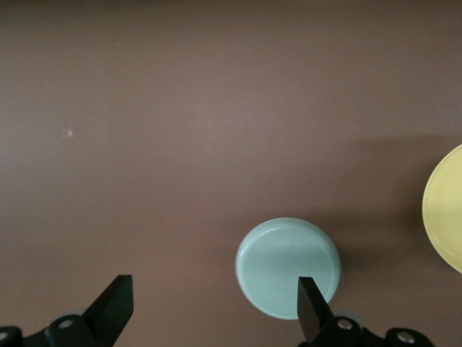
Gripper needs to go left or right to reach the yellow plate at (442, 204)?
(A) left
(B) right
(B) right
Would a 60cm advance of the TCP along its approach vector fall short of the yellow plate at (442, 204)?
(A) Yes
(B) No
(B) No
